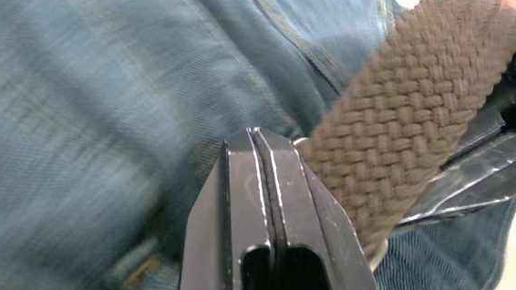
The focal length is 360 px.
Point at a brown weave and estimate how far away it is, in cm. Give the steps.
Pixel: (397, 123)
Opposite edges: (362, 70), (456, 144)
Size in pixels = √((456 - 362)² + (144 - 70)²) = 120 px
Real size ≈ 3.1 cm
Distance = focal length · real size / size in pixels = 360 · 3.1 / 120 = 9.3 cm
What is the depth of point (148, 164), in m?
0.090
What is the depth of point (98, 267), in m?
0.074
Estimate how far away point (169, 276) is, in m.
0.078
